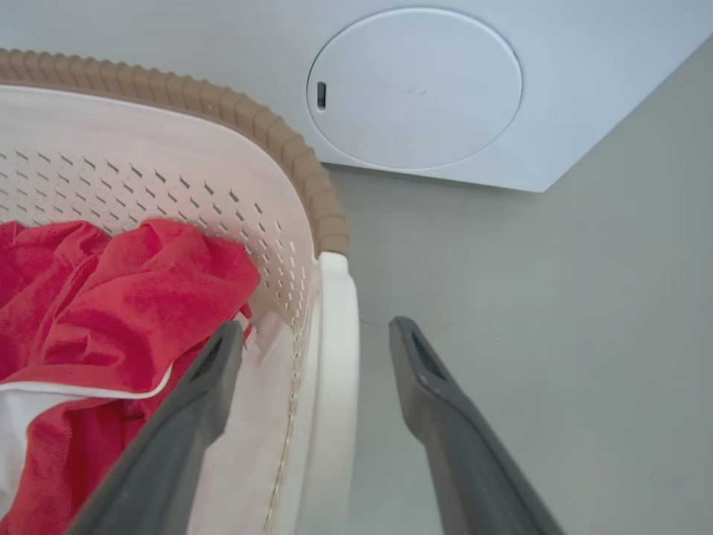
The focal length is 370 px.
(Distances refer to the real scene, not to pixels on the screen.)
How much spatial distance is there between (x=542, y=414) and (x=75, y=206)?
0.291 metres

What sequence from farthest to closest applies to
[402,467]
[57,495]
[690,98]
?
1. [690,98]
2. [402,467]
3. [57,495]

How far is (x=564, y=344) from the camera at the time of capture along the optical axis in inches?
9.50

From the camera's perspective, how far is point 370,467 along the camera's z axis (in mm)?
210

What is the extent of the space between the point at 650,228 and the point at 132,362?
0.326 meters

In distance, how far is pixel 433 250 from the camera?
253 millimetres

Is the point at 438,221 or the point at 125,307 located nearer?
the point at 125,307

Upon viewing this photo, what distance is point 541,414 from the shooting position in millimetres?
227

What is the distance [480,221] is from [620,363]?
0.122 m

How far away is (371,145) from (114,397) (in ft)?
0.534

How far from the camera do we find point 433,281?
24.7cm

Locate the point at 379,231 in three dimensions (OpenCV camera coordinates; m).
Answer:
(0.016, -0.024, 0.252)

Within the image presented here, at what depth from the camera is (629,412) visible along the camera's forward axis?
232 millimetres

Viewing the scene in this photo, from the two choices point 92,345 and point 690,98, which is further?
point 690,98

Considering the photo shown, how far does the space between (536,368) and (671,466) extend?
92mm

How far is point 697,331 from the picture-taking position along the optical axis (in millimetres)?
250

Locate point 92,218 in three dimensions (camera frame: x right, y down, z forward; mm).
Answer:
(-143, -27, 180)

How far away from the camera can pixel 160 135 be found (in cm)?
13.5

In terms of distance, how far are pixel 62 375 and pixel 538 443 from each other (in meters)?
0.243

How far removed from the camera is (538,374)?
0.770 ft

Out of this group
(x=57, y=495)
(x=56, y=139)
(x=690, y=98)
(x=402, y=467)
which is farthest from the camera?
(x=690, y=98)

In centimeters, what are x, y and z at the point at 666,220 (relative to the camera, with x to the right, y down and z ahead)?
(21.6, -3.3, 27.4)

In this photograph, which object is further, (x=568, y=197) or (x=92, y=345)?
(x=568, y=197)
